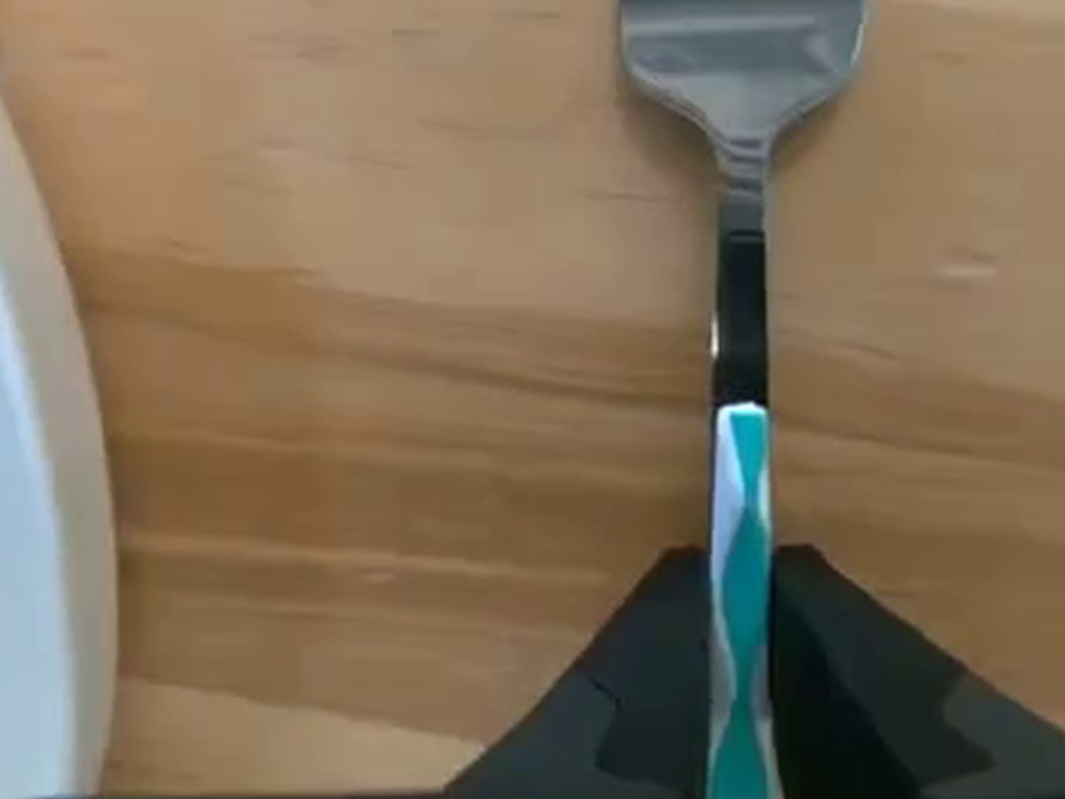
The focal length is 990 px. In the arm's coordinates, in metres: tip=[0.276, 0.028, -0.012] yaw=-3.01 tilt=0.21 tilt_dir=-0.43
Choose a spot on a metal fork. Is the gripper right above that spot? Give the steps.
Metal fork: at (743, 1)
Where the gripper would land: (747, 582)
Error right in the image: about -0.001 m
Error up in the image: about 0.061 m
Image right, in the arm's axes = (cos(yaw), sin(yaw)) = (cos(-3.01), sin(-3.01)) = (-0.991, -0.131)
Image up, in the arm's axes = (-sin(yaw), cos(yaw)) = (0.131, -0.991)
Move = error right * image right + error up * image up = -0.001 * (-0.991, -0.131) + 0.061 * (0.131, -0.991) = (0.009, -0.060) m
New position = tip + move = (0.276, 0.028) + (0.009, -0.060) = (0.285, -0.032) m
Length of the move = sqrt(0.009^2 + (-0.060)^2) = 0.061 m
Lined up (within 0.02 m)? 0.061 >= 0.02, so no
